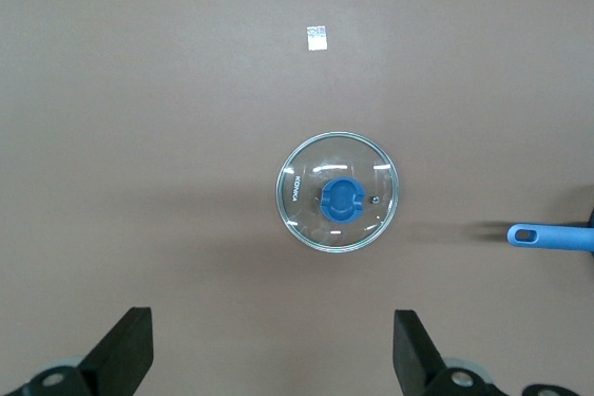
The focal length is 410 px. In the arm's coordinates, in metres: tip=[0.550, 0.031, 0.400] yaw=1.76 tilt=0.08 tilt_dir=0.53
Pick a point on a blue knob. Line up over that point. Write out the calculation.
Blue knob: at (343, 194)
Where the gripper would land: (285, 158)
Error right in the image ≈ 0.075 m
Error up in the image ≈ -0.043 m
Image right, in the arm's axes = (cos(yaw), sin(yaw)) = (cos(1.76), sin(1.76)) = (-0.188, 0.982)
Image up, in the arm's axes = (-sin(yaw), cos(yaw)) = (-0.982, -0.188)
Move = error right * image right + error up * image up = 0.075 * (-0.188, 0.982) + (-0.043) * (-0.982, -0.188) = (0.028, 0.082) m
Goal = tip + move = (0.550, 0.031) + (0.028, 0.082) = (0.578, 0.113) m
Distance to move = sqrt(0.028^2 + 0.082^2) = 0.087 m
Lined up to begin with (within 0.02 m)? 0.087 >= 0.02, so no
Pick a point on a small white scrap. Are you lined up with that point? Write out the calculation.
Small white scrap: at (317, 41)
Where the gripper would land: (285, 158)
Error right in the image ≈ 0.046 m
Error up in the image ≈ 0.157 m
Image right, in the arm's axes = (cos(yaw), sin(yaw)) = (cos(1.76), sin(1.76)) = (-0.188, 0.982)
Image up, in the arm's axes = (-sin(yaw), cos(yaw)) = (-0.982, -0.188)
Move = error right * image right + error up * image up = 0.046 * (-0.188, 0.982) + 0.157 * (-0.982, -0.188) = (-0.163, 0.016) m
Goal = tip + move = (0.550, 0.031) + (-0.163, 0.016) = (0.387, 0.047) m
Distance to move = sqrt((-0.163)^2 + 0.016^2) = 0.164 m
Lined up (within 0.02 m)? 0.164 >= 0.02, so no
